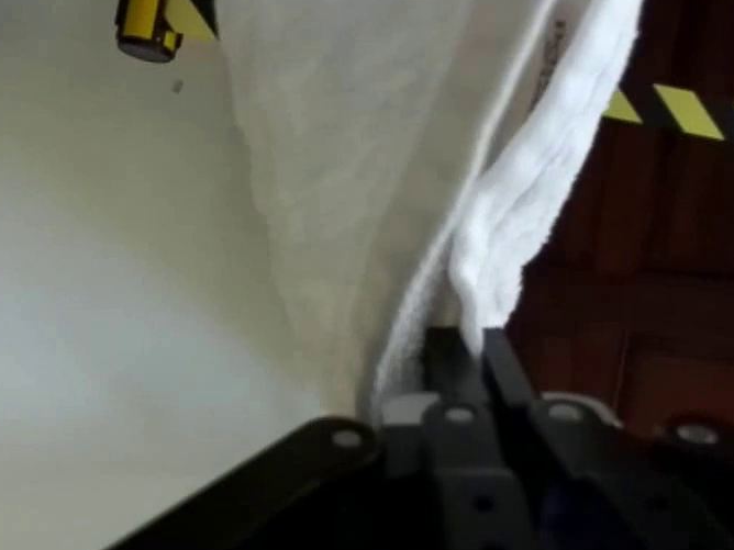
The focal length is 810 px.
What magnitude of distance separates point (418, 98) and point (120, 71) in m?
1.381

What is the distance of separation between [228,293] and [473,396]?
1.497 metres

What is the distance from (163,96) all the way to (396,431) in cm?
145.3

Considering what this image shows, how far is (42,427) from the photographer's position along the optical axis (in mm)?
1464

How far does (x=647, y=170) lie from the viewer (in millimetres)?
1458

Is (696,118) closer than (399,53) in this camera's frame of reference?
No

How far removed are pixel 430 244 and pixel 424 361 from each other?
2.4 cm

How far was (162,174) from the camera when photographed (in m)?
1.500

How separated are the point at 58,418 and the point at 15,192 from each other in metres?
0.429

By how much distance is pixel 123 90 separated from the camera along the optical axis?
1.425 meters

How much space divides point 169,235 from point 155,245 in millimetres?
33

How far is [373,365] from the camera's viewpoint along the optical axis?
0.158 m

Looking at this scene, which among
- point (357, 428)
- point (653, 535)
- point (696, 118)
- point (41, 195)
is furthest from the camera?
point (41, 195)

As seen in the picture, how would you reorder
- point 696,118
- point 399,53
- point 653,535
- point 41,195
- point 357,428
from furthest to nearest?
point 41,195, point 696,118, point 399,53, point 357,428, point 653,535

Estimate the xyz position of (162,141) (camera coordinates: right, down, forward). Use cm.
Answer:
(-38.4, -25.1, 149.0)

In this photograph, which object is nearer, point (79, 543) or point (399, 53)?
point (399, 53)

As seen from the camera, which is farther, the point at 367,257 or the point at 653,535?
the point at 367,257

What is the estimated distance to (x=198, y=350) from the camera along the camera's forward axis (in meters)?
1.597

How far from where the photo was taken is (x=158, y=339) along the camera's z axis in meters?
1.557

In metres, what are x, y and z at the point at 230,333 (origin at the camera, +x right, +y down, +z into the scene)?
(-0.279, 0.119, 1.625)

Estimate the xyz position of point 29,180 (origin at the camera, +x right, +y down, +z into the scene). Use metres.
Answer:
(-0.586, -0.164, 1.371)

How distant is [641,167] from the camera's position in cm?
146.9

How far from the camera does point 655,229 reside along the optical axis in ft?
4.744
